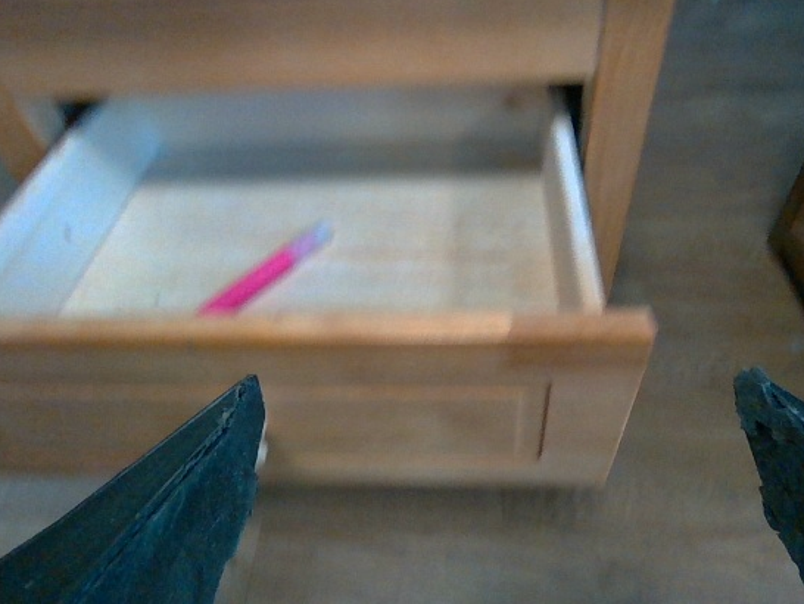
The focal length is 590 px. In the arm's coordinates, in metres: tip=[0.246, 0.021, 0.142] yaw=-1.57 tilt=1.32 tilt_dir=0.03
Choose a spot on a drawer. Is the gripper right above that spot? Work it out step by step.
Drawer: at (411, 330)
Where the gripper would land: below the image
Error right in the image ≈ -0.030 m
Error up in the image ≈ 0.091 m
Image right, in the arm's axes = (cos(yaw), sin(yaw)) = (cos(-1.57), sin(-1.57)) = (0.001, -1.000)
Image up, in the arm's axes = (-sin(yaw), cos(yaw)) = (1.000, 0.001)
Move = error right × image right + error up × image up = -0.030 × (0.001, -1.000) + 0.091 × (1.000, 0.001) = (0.091, 0.030) m
Target = tip + move = (0.246, 0.021) + (0.091, 0.030) = (0.337, 0.051) m
Length of the move = √(0.091² + 0.030²) = 0.096 m
Lined up (within 0.02 m)? 0.096 ≥ 0.02, so no
